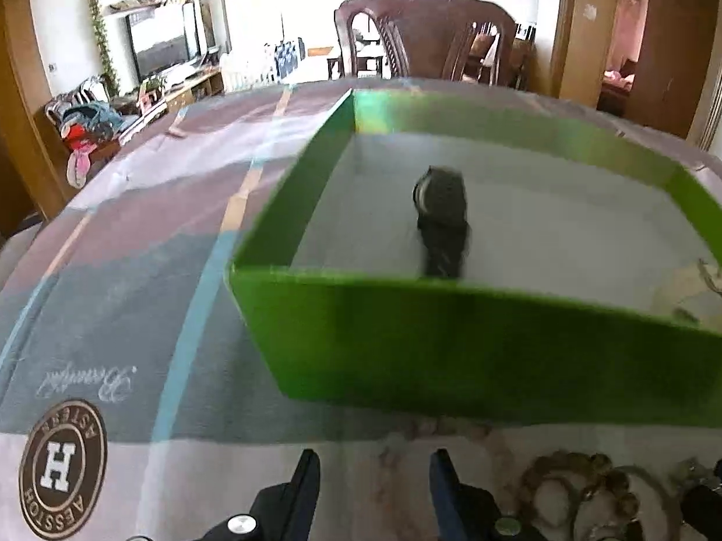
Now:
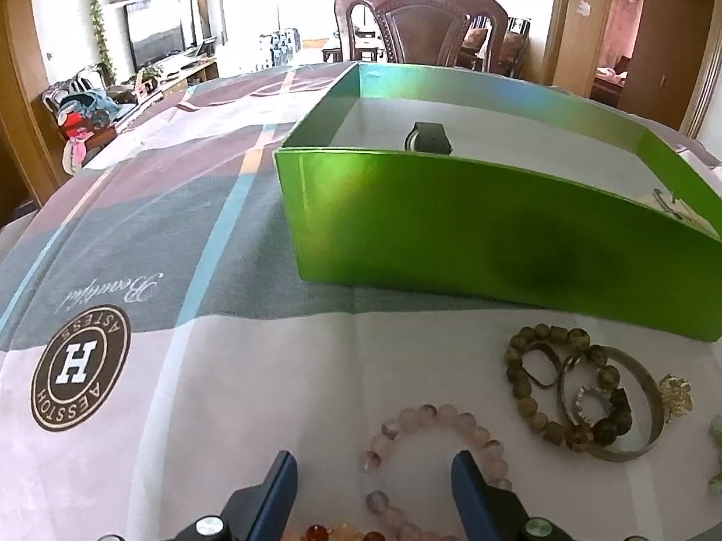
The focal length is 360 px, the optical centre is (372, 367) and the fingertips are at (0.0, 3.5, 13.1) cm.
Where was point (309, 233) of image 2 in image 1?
[285, 362]
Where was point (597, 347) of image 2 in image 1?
[618, 472]
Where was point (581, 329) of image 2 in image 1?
[603, 455]
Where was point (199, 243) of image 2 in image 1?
[173, 331]
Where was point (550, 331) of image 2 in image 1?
[568, 458]
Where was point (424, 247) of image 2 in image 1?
[421, 367]
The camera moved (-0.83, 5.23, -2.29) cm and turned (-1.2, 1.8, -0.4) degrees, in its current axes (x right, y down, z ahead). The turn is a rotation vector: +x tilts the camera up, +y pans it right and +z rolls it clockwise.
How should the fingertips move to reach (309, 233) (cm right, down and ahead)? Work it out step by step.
Same point in image 1: (285, 362)
Lens distortion: small
Without the rotation = (285, 362) rotated by (1.2, -1.8, 0.4) degrees = (273, 354)
Parallax in y = 354 - 233 = 121 px
Pixels from centre = 354 - 367 = -13 px
Depth = (focal length * move down - pixels from centre * move ahead) / parallax = (360 * 5.23 - (-13) * (-2.29)) / 121 = (1882.8 - 29.77) / 121 = 1853.03 / 121 = 15.3 cm
Right of the camera: about -2.9 cm
Down from the camera: about -6.1 cm
From the fingertips = (right, down, depth) - fingertips = (-2.9, -6.1, 15.3) - (0.0, 3.5, 13.1) = (-2.9, -9.6, 2.2) cm
Between the fingers? no
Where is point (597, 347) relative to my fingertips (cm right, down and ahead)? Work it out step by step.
Same point in image 1: (618, 472)
Lens distortion: too large to triangulate
Depth by eye: about 14.7 cm
Right of the camera: about 10.7 cm
Down from the camera: about -0.9 cm
From the fingertips = (right, down, depth) - fingertips = (10.7, -0.9, 14.7) - (0.0, 3.5, 13.1) = (10.7, -4.4, 1.6) cm
Between the fingers? no
